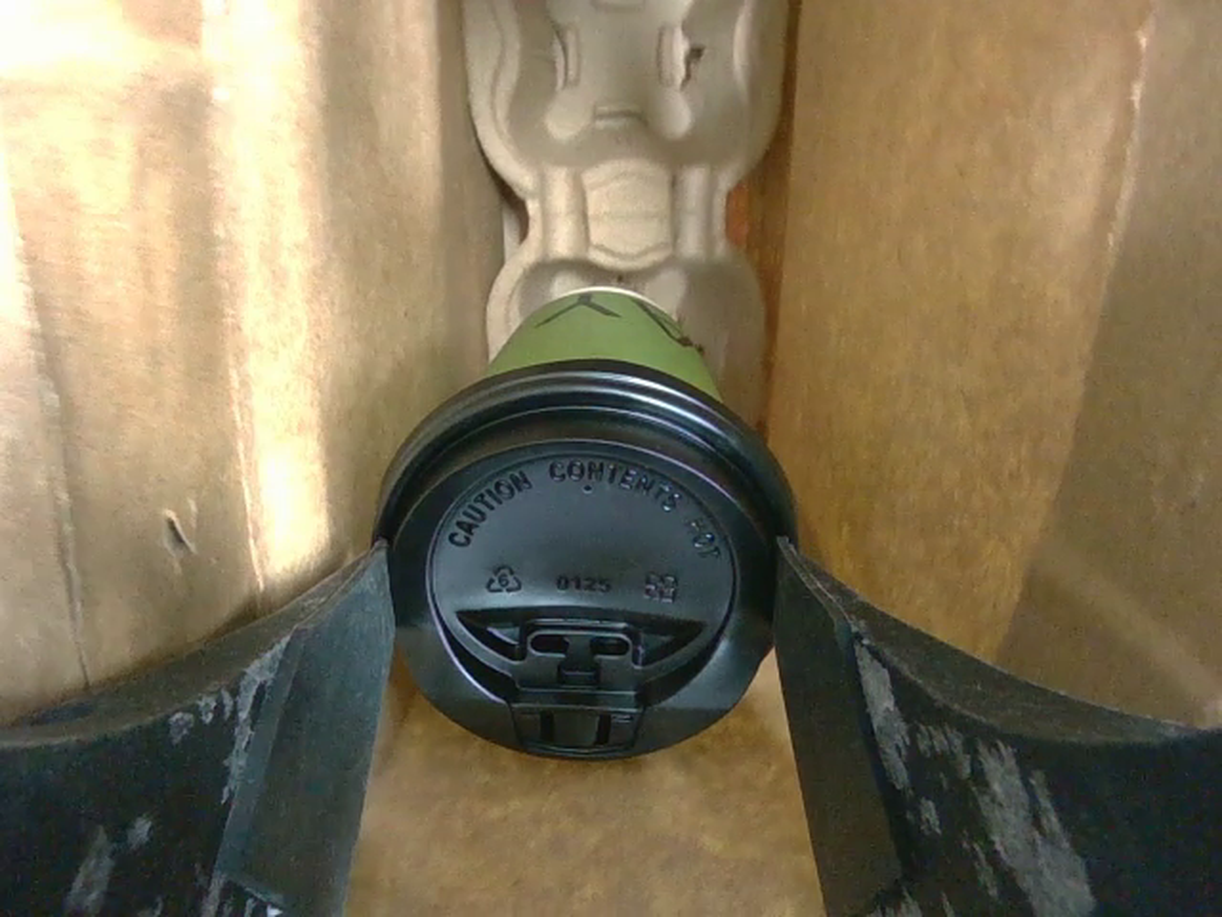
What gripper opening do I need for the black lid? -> 6.9 centimeters
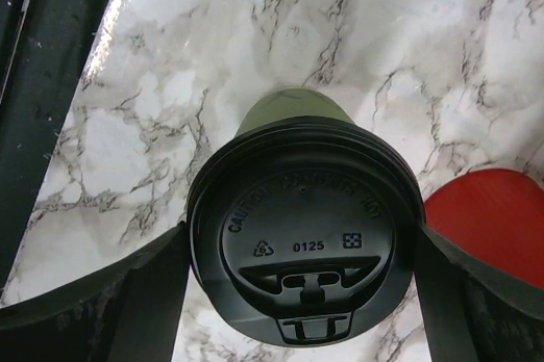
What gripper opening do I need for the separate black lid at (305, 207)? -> 8.0 centimeters
